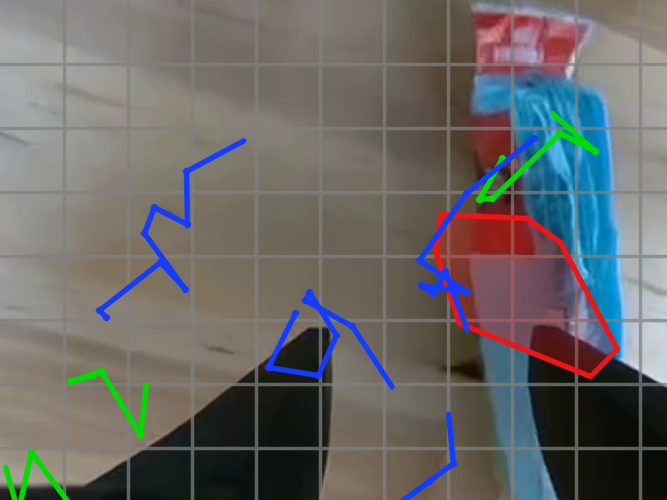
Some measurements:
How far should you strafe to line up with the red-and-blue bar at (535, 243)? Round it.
2 cm to the right.
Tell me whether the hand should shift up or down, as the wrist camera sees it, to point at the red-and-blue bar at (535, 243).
Up.
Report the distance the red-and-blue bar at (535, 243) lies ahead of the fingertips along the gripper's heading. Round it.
2 cm.
